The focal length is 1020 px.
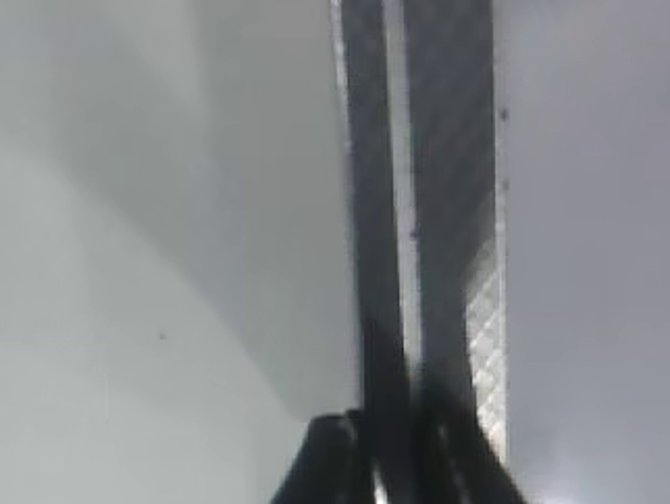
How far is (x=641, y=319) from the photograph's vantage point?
0.123 m

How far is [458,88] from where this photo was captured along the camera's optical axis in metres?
0.103

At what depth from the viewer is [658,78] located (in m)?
0.112

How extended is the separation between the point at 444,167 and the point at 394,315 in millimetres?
18

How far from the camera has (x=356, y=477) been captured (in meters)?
0.101

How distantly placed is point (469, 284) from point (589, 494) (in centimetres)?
4.4

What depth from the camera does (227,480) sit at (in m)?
0.149

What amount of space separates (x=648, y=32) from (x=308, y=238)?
4.5 cm

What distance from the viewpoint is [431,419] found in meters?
0.114

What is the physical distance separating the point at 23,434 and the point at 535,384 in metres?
0.071

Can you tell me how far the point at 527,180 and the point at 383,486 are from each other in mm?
38

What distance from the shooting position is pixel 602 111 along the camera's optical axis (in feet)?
0.369

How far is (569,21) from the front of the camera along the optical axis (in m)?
0.108

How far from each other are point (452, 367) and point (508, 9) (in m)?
0.039

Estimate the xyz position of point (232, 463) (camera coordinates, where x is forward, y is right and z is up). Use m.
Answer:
(0.148, -0.015, -0.030)

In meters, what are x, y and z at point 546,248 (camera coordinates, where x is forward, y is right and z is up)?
(0.119, 0.025, 0.000)

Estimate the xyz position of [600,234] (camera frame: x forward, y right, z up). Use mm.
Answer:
(118, 31, 2)

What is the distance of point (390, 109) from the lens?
0.104 meters
